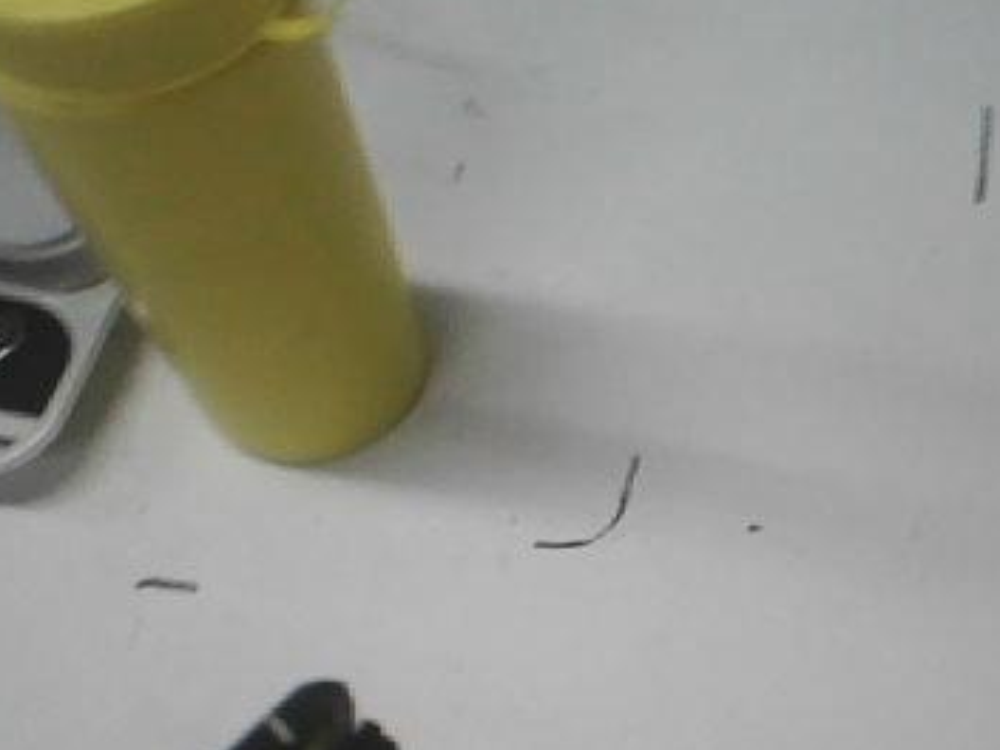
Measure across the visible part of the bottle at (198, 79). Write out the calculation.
Real size ≈ 6.2 cm
Edges: (38, 169), (318, 12)
Apparent size = √((318 - 38)² + (169 - 12)²) = 321 px
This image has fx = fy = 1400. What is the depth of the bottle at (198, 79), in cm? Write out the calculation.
Depth = focal length · real size / apparent size = 1400 · 6.2 / 321 = 27.0 cm
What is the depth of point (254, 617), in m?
0.352
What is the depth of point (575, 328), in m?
0.394
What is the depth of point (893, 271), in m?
0.404
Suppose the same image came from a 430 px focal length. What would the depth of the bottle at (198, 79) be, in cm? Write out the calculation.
Depth = focal length · real size / apparent size = 430 · 6.2 / 321 = 8.3 cm
